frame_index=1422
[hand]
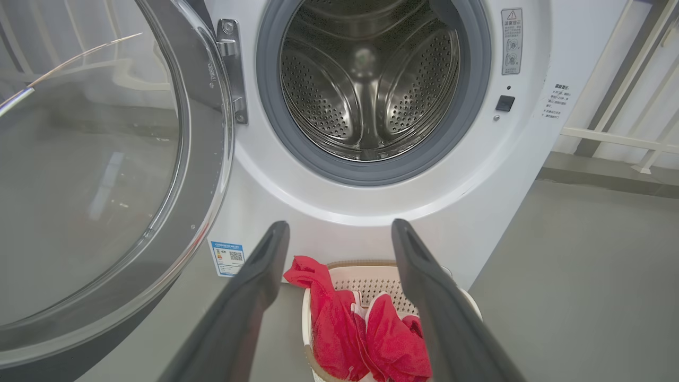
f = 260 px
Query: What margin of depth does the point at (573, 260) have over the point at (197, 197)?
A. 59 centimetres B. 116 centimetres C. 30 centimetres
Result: A
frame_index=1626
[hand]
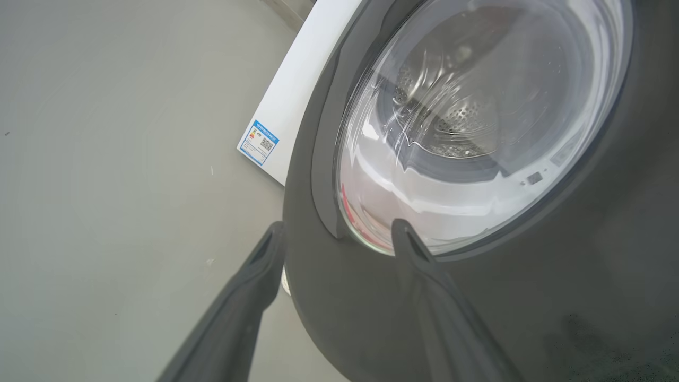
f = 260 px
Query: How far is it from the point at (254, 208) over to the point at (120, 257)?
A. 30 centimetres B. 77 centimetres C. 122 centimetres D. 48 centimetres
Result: A
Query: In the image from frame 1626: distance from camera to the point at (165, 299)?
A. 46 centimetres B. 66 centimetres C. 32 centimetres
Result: A
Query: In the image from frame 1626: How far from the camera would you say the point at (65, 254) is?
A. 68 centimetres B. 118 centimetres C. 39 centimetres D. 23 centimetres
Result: C
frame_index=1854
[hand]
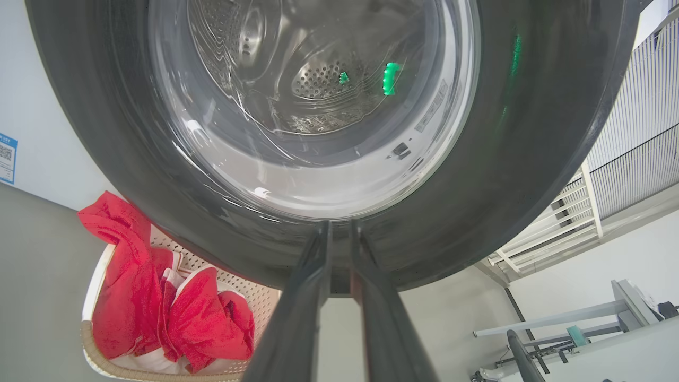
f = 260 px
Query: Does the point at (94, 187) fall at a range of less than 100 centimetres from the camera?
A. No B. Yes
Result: B
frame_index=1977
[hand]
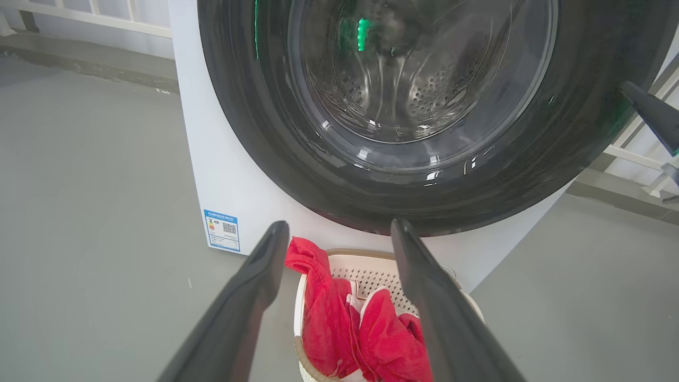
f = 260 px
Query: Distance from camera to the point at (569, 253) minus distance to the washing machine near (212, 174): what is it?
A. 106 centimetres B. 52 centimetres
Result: B
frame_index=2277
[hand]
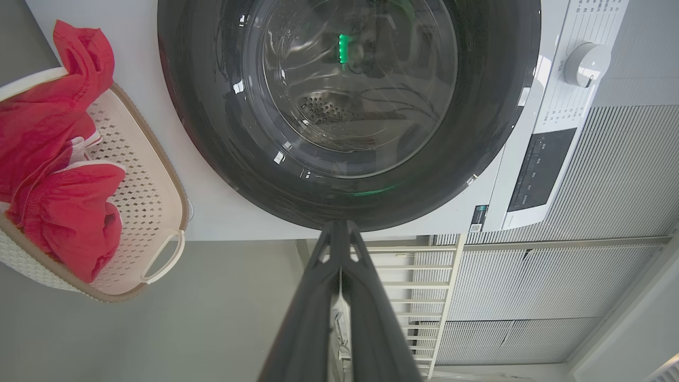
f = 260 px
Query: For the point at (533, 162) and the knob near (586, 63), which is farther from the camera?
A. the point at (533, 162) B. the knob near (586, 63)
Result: A
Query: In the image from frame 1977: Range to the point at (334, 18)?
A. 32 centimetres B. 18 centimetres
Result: A
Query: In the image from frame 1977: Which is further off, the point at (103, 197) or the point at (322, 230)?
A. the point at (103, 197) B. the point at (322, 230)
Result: A
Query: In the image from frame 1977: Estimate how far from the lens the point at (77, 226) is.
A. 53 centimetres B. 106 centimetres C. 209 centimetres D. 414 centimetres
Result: A
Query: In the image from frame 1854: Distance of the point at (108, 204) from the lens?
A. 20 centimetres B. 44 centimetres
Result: B
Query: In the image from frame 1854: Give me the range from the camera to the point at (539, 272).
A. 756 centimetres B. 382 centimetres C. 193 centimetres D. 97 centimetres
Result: C
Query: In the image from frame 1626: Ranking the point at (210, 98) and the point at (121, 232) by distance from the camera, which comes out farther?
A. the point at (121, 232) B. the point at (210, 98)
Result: B
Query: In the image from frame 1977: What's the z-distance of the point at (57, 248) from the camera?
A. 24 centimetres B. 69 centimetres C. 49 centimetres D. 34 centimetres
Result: C
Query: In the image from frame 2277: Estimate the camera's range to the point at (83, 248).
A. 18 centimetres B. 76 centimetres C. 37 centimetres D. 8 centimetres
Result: C
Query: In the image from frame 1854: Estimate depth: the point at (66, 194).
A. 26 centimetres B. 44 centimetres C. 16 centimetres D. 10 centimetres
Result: B
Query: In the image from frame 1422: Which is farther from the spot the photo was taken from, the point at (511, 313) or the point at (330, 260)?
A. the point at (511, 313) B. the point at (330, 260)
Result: A
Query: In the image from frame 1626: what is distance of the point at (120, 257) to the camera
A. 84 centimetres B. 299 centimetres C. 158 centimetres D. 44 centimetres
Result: D
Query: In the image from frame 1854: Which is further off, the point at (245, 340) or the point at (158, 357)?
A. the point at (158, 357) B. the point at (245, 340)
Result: B
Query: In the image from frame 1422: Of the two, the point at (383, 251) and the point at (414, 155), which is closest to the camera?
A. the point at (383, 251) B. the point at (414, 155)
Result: B
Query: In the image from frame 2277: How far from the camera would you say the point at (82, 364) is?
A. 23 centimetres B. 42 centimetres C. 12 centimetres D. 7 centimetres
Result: B
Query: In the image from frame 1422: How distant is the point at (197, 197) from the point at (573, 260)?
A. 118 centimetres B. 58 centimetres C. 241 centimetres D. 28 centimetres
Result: A
